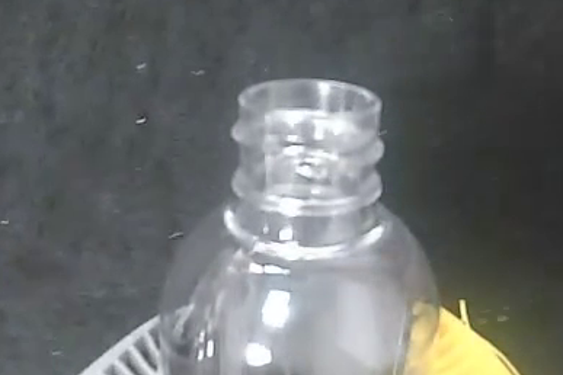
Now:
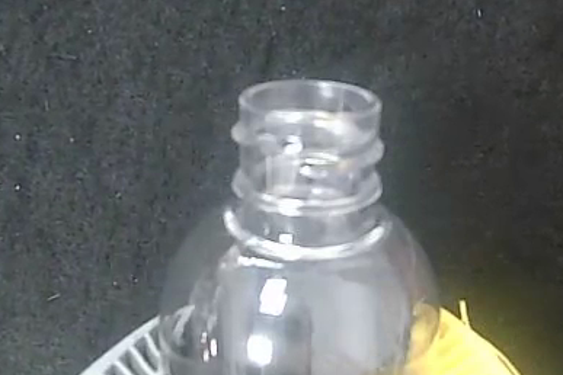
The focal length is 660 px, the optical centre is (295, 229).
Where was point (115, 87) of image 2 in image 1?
[247, 15]
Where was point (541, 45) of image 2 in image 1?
out of view
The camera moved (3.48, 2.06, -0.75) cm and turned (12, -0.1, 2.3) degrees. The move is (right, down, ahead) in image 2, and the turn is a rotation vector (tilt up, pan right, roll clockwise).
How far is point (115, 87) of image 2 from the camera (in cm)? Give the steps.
Match in image 1: (247, 15)
Lens distortion: small
Corrected for the turn = (247, 15) rotated by (-12, 0.1, -2.3) degrees = (245, 162)
Shift in x = 245 - 115 = 130 px
Pixels from centre = 245 - 295 = -50 px
Depth = (focal length · move right - pixels from centre · move ahead) / shift = (660 · 3.48 - (-50) · (-0.75)) / 130 = (2296.8 - 37.5) / 130 = 2259.3 / 130 = 17.4 cm
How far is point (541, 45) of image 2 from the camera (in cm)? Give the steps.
Match in image 1: out of view, so can't triangulate
Estimated depth ≈ 17.2 cm
